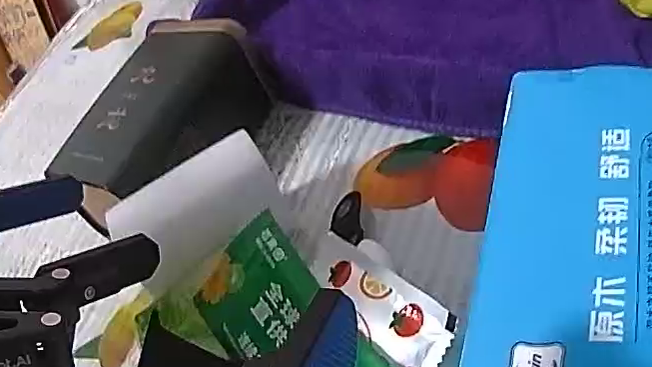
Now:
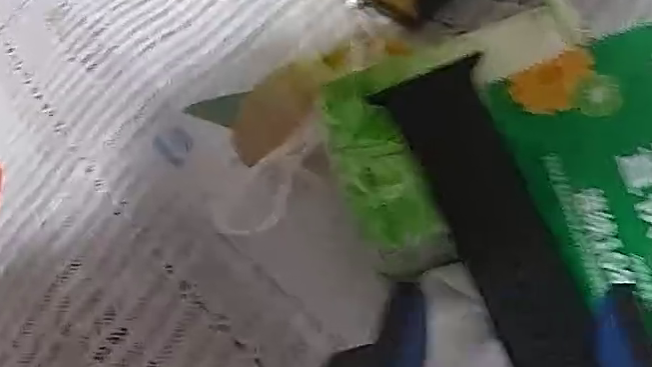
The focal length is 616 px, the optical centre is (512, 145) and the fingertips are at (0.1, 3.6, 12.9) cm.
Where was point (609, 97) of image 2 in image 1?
[239, 276]
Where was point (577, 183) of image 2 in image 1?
[236, 333]
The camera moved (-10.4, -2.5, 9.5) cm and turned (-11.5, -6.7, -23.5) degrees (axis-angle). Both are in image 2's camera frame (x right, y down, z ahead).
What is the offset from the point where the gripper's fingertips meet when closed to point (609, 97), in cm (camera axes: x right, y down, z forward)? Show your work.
Same point in image 1: (239, 276)
Lens distortion: too large to triangulate
Estimated depth ~ 14.0 cm
Right of the camera = (x - centre x) * depth / focal length = (609 - 512) * 14.0 / 616 = 2.2 cm
Down from the camera = (y - centre y) * depth / focal length = (97 - 145) * 14.0 / 616 = -1.1 cm
From the fingertips = (right, down, depth) - fingertips = (2.2, -1.1, 14.0) - (0.1, 3.6, 12.9) = (2.1, -4.7, 1.1) cm
Is that point where the fingertips would close? no
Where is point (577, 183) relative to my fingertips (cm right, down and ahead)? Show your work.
Same point in image 1: (236, 333)
Lens distortion: too large to triangulate
Estimated depth ~ 13.4 cm
Right of the camera = (x - centre x) * depth / focal length = (577 - 512) * 13.4 / 616 = 1.4 cm
Down from the camera = (y - centre y) * depth / focal length = (183 - 145) * 13.4 / 616 = 0.8 cm
From the fingertips = (right, down, depth) - fingertips = (1.4, 0.8, 13.4) - (0.1, 3.6, 12.9) = (1.3, -2.8, 0.5) cm
Is that point where the fingertips would close? no
